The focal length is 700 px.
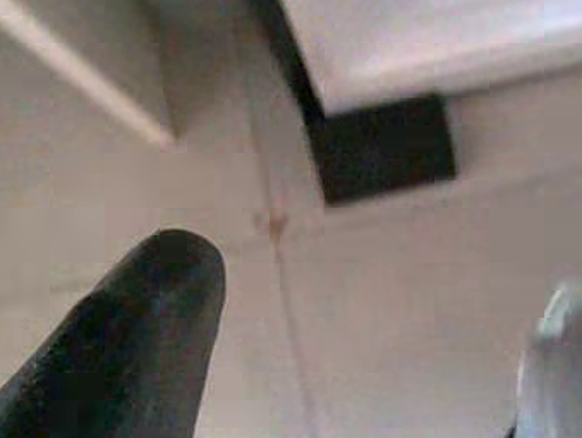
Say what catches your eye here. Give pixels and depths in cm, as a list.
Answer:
- tiled floor (395,287): 56.0 cm

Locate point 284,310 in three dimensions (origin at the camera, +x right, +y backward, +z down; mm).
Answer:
(-6, -574, 74)

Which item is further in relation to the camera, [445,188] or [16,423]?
[445,188]

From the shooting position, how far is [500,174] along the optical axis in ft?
1.848

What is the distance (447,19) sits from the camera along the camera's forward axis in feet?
1.682

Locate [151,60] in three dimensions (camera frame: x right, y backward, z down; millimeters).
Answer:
(-105, -552, -120)

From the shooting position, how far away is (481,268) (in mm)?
552

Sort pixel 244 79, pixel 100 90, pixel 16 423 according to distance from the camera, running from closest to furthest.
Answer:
pixel 16 423 < pixel 100 90 < pixel 244 79

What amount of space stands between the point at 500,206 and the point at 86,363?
52.5 cm

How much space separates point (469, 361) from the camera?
1.757ft

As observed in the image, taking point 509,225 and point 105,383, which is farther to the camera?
point 509,225

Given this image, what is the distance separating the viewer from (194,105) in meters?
0.606

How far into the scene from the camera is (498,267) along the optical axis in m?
0.550

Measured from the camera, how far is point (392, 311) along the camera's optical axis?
556 millimetres

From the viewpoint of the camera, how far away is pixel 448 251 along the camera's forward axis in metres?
0.560

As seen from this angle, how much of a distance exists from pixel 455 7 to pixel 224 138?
0.732 ft

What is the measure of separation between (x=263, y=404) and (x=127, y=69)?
27.3cm

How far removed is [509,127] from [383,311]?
186 millimetres
